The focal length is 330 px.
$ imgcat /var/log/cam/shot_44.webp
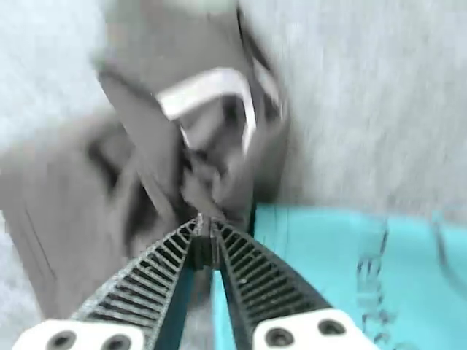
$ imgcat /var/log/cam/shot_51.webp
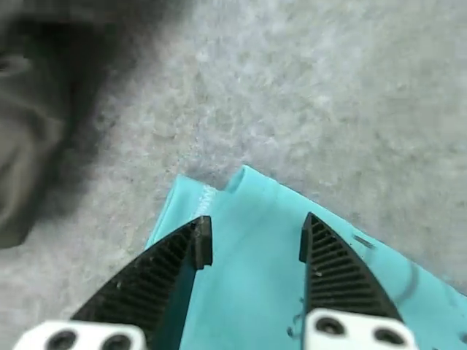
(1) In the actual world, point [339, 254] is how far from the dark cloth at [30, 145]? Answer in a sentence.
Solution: Point [339, 254] and the dark cloth at [30, 145] sit about 10.9 centimetres from each other.
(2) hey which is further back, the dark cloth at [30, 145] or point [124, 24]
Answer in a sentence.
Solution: Of the dark cloth at [30, 145] and point [124, 24], the one farther from the camera is point [124, 24].
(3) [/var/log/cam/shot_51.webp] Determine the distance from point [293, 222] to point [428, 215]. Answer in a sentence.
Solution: Point [293, 222] and point [428, 215] are 7.3 centimetres apart.
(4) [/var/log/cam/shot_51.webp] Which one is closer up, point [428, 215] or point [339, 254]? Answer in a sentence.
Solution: Comparing point [428, 215] with point [339, 254], the nearer to the camera is point [339, 254].
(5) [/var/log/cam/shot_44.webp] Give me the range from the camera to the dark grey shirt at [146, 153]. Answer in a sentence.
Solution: The z-distance from the camera to the dark grey shirt at [146, 153] is 15.8 centimetres.
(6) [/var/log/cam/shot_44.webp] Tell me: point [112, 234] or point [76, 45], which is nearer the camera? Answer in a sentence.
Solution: Out of point [112, 234] and point [76, 45], closest to the camera is point [112, 234].
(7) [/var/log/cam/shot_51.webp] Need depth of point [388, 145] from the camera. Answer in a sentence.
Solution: Along the camera's viewing axis, point [388, 145] is 15.7 centimetres out.
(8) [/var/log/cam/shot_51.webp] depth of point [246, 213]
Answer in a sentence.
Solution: The camera is separated from point [246, 213] by 14.8 centimetres.
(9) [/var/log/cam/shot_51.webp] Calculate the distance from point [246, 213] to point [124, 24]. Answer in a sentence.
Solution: The actual distance between point [246, 213] and point [124, 24] is close to 9.4 centimetres.
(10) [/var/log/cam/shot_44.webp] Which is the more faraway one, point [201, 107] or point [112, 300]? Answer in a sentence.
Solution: Given point [201, 107] and point [112, 300], the farther one from the lens is point [201, 107].
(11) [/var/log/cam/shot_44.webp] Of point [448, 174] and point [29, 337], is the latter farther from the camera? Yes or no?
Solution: no
